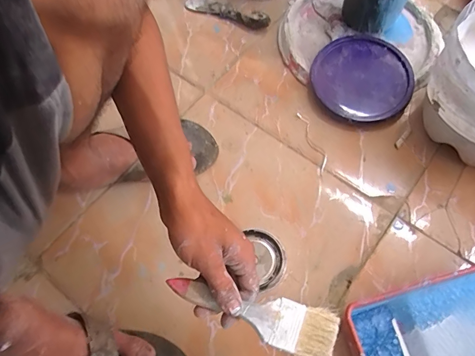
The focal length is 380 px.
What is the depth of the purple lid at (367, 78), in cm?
69.0
